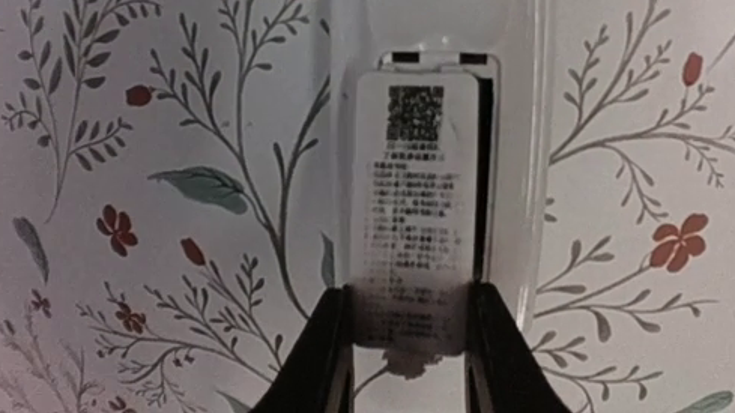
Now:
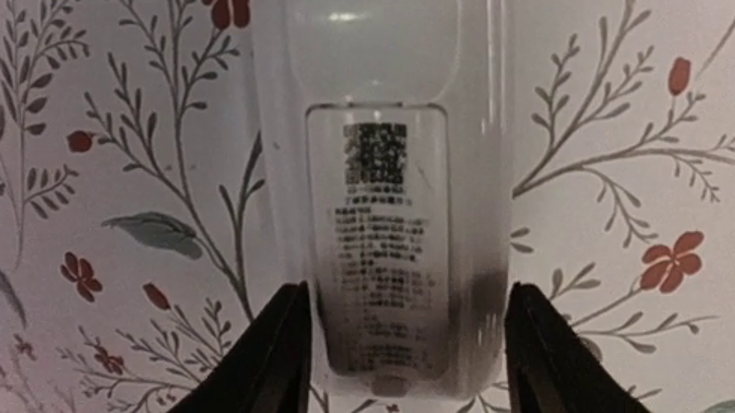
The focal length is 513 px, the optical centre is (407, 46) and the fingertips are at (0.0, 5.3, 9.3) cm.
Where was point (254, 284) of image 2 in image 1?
[293, 241]
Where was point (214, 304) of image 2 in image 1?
[250, 260]
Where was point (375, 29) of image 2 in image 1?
out of view
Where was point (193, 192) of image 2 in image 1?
[246, 149]
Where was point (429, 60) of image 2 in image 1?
[486, 20]
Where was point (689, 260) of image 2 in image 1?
[694, 242]
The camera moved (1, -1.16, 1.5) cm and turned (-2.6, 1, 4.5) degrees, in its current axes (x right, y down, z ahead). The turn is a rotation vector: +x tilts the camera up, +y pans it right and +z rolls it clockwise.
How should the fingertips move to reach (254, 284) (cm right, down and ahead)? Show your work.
In image 1: (293, 241)
Lens distortion: too large to triangulate
Depth ≈ 11.9 cm
Right of the camera ≈ -3.9 cm
Down from the camera ≈ 6.2 cm
From the fingertips = (right, down, depth) − fingertips = (-3.9, 6.2, 11.9) − (0.0, 5.3, 9.3) = (-3.9, 0.9, 2.6) cm
Between the fingers? no
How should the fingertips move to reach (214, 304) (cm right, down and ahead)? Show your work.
In image 1: (250, 260)
Lens distortion: too large to triangulate
Depth ≈ 12.2 cm
Right of the camera ≈ -5.3 cm
Down from the camera ≈ 7.1 cm
From the fingertips = (right, down, depth) − fingertips = (-5.3, 7.1, 12.2) − (0.0, 5.3, 9.3) = (-5.3, 1.8, 2.9) cm
Between the fingers? no
